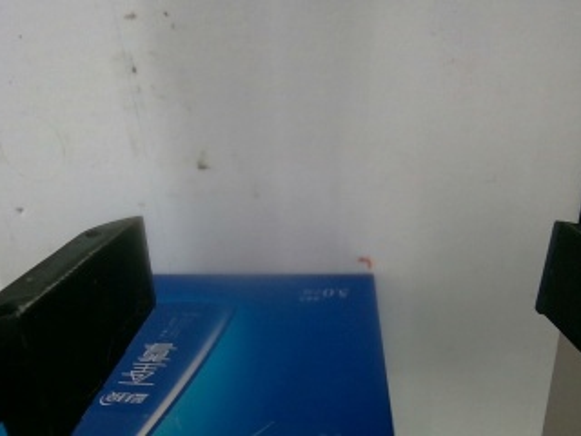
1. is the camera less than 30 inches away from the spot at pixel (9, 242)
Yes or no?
yes
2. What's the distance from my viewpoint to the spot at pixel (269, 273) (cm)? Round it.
30 centimetres
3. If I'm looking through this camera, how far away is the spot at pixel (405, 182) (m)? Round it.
0.27 metres
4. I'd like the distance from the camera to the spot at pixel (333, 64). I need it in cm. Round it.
25 centimetres
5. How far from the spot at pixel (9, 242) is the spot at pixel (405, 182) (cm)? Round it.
31 centimetres
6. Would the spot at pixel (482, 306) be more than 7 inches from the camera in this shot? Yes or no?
yes
